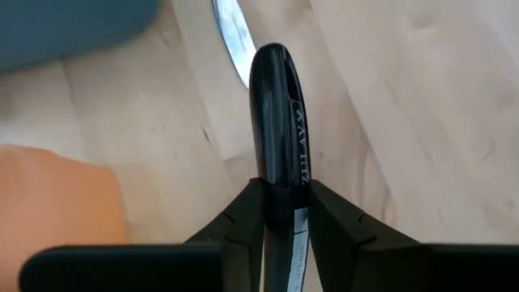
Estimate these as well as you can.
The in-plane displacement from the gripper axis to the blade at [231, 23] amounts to 3.1 cm to the left and 7.5 cm up.
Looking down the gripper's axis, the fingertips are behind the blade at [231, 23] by 10.2 cm.
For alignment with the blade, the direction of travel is left.
